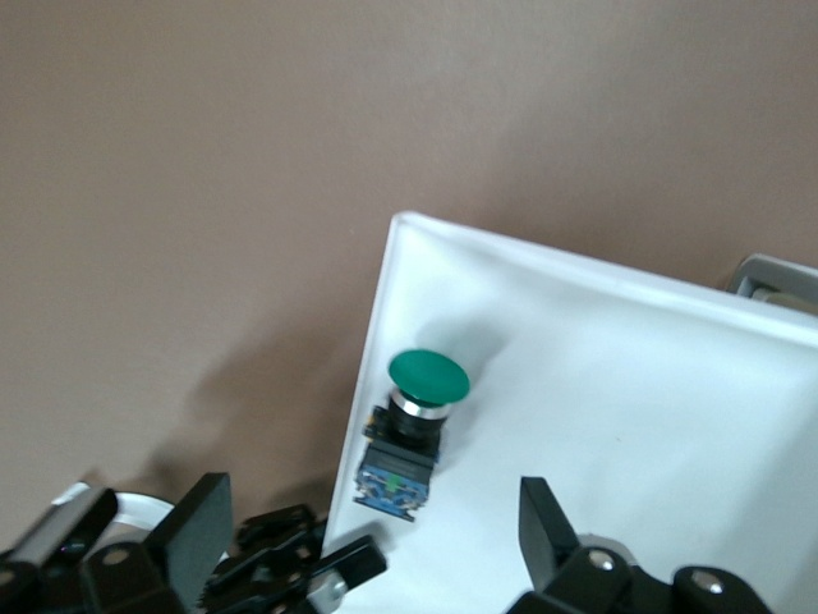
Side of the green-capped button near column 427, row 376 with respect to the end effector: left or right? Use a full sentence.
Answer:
The green-capped button near column 427, row 376 is positioned to the gripper's right.
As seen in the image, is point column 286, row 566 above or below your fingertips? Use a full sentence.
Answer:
In the image, point column 286, row 566 is below the fingertips.
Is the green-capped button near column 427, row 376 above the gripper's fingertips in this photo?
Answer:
Yes.
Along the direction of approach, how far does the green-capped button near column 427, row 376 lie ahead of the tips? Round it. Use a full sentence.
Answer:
The along-axis distance from the fingertips to the green-capped button near column 427, row 376 works out to 3 inches.
